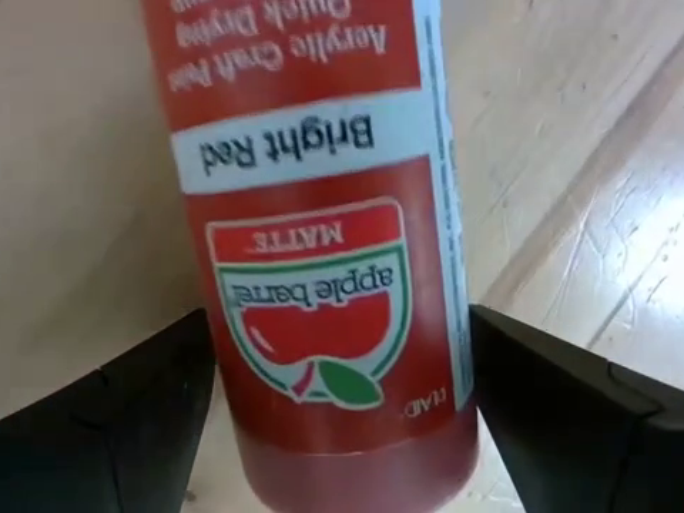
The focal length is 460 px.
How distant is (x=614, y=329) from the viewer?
0.166m

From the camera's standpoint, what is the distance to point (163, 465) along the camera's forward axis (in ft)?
0.250

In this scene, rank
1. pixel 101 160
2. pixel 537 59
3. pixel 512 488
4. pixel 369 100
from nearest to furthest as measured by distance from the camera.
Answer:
pixel 369 100
pixel 101 160
pixel 537 59
pixel 512 488

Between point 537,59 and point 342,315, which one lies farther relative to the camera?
point 537,59

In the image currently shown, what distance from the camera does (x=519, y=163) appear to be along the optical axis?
5.50 inches

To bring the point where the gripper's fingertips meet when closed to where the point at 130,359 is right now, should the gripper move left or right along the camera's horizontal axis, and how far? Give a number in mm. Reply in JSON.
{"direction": "left", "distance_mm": 37}

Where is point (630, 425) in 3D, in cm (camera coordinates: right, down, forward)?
(3.9, 2.3, 6.6)

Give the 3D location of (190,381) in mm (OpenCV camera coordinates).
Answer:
(-29, 24, 87)

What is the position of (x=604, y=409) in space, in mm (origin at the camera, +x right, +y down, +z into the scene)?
(38, 22, 71)

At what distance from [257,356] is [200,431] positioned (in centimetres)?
2.8

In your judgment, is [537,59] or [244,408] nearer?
[244,408]

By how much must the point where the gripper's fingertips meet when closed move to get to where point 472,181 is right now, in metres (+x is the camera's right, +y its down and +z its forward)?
(0.035, -0.039, 0.025)

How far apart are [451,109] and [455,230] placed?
0.056 m

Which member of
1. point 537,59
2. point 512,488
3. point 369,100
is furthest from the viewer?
point 512,488

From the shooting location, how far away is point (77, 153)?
9.8cm

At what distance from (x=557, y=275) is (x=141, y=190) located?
125 mm

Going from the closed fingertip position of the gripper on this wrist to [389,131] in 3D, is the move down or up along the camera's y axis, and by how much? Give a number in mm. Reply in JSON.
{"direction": "up", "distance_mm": 38}

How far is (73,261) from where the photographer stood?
101 millimetres

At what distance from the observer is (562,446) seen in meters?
0.081

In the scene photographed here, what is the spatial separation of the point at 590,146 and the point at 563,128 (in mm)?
12

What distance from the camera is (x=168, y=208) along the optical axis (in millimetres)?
107

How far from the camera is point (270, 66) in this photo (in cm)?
6.8

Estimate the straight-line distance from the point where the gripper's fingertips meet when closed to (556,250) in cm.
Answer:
7.9

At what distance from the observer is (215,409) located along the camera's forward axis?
0.394ft

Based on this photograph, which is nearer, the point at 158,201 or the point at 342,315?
the point at 342,315

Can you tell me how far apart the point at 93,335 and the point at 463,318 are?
0.083 m

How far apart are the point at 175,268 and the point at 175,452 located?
0.044 m
